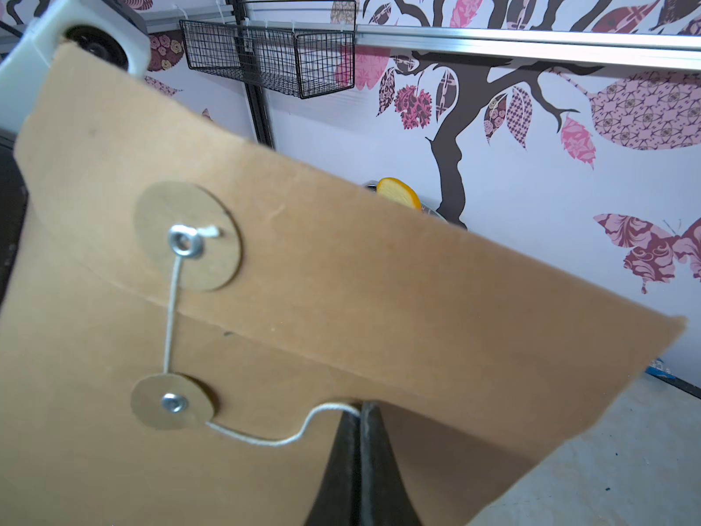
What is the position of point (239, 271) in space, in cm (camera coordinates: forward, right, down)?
(7.9, -2.9, 0.2)

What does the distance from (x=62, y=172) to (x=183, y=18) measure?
2.569ft

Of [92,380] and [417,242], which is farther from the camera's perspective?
[92,380]

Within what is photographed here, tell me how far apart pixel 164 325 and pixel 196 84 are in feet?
2.716

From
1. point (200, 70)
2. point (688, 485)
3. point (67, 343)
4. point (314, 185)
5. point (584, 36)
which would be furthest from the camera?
point (200, 70)

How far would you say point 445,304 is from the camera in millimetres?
78

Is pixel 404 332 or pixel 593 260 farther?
pixel 593 260

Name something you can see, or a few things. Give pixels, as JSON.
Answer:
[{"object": "white string", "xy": [267, 443]}]

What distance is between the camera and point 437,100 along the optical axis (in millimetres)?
534

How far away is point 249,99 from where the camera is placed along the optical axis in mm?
833

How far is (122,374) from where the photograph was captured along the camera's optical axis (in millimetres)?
100

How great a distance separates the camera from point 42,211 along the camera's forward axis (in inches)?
3.29

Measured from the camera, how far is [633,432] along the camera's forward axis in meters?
0.427

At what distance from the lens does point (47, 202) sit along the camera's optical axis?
82mm

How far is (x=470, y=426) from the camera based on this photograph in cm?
9.2

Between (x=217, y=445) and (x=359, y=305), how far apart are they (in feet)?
0.243

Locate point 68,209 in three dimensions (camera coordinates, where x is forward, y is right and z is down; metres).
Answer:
(0.081, -0.076, -0.014)

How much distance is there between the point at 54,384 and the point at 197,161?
3.81 inches
